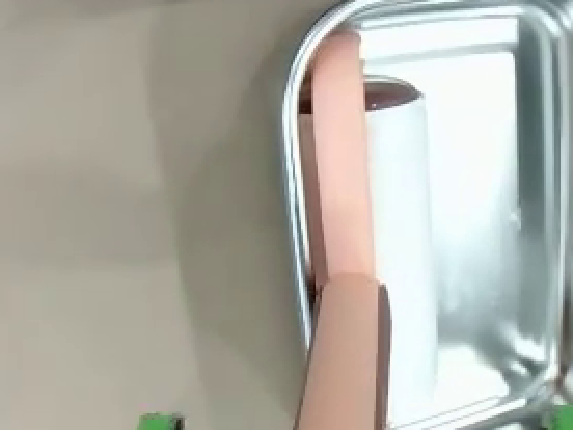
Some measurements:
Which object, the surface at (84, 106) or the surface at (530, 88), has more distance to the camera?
surface at (530, 88)
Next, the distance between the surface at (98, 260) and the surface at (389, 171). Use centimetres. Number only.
9.9
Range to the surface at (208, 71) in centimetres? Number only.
23.0
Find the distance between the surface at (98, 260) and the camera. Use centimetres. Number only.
23.9
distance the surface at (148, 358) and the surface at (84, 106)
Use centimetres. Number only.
8.8
